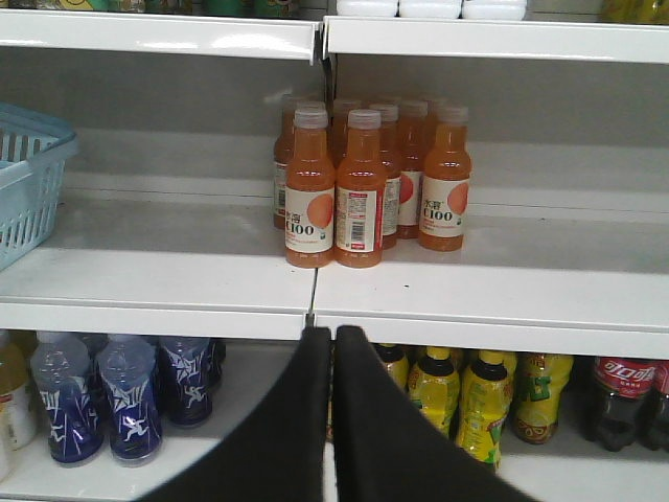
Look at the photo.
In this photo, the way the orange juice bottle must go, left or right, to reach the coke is right.
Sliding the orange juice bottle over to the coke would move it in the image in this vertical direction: down.
